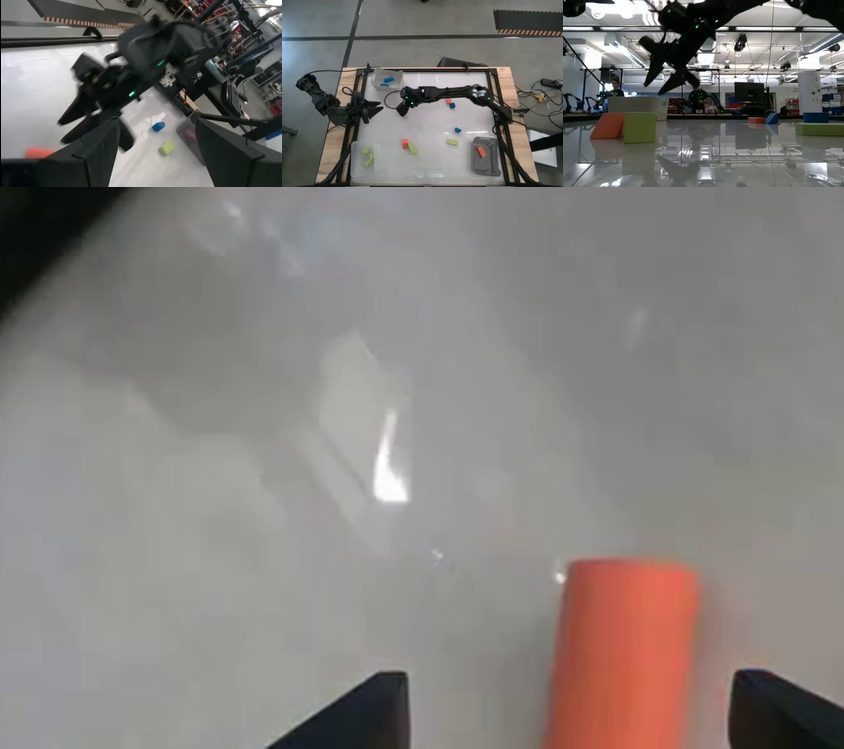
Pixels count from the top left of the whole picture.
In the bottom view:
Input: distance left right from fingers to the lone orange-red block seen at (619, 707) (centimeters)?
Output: Looks like 1.2 cm to the right.
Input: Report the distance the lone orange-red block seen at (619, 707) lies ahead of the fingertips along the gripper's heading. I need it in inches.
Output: Approx. 2.1 in.
